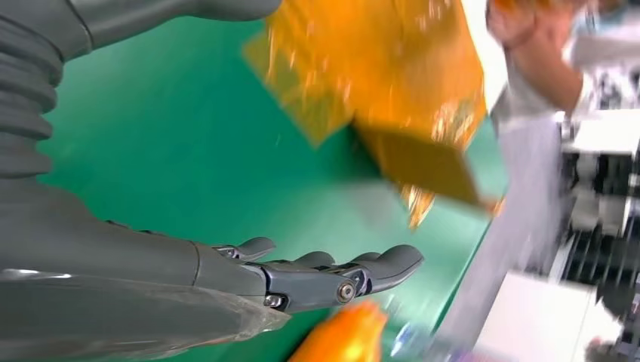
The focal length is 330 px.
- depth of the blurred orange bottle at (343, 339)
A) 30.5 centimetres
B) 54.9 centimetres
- A
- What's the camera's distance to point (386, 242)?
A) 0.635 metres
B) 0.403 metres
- B
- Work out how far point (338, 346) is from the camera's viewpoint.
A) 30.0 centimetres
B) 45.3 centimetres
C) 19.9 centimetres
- A
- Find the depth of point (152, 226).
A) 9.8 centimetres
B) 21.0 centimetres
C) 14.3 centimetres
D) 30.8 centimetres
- B
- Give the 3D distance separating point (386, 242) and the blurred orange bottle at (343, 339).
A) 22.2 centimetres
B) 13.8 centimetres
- B
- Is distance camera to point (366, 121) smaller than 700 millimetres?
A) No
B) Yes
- B
